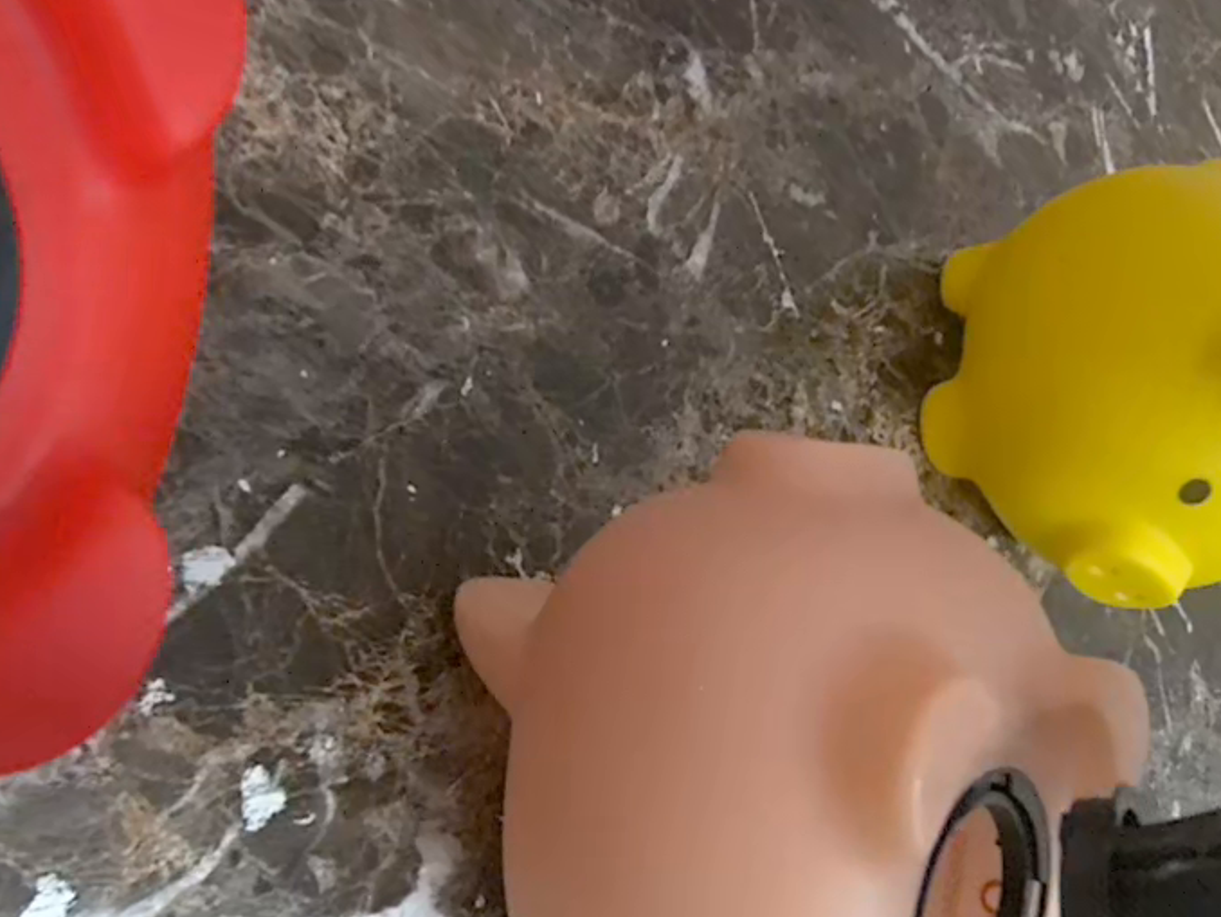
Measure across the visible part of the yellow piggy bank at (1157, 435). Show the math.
Real size ≈ 10.9 cm
Endpoints: (1072, 190), (1208, 582)
Size in the image = √((1208 - 1072)² + (582 - 190)²) = 415 px
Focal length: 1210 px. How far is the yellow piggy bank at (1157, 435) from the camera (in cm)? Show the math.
Distance = focal length · real size / size in the image = 1210 · 10.9 / 415 = 31.8 cm
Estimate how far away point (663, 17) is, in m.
0.309
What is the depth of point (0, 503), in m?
0.106
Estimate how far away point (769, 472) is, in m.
0.206
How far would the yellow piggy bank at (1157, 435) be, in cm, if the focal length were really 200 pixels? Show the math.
Distance = focal length · real size / size in the image = 200 · 10.9 / 415 = 5.3 cm
